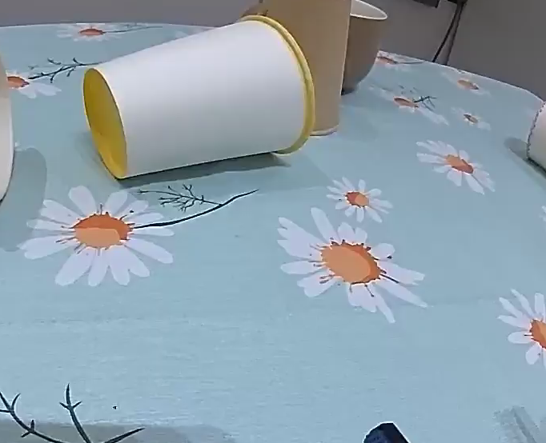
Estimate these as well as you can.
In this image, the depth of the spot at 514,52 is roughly 94.6 cm.
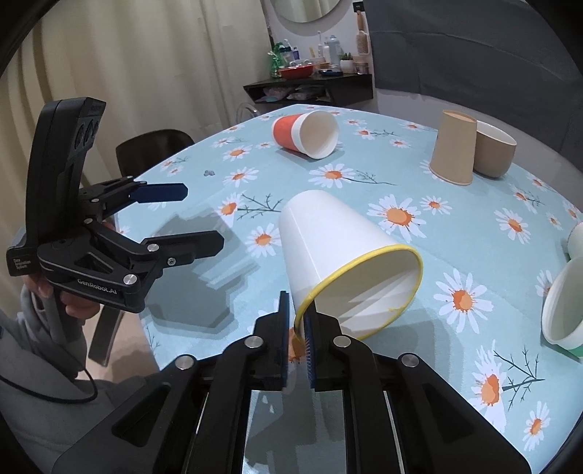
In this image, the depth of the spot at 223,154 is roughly 38.6 cm.
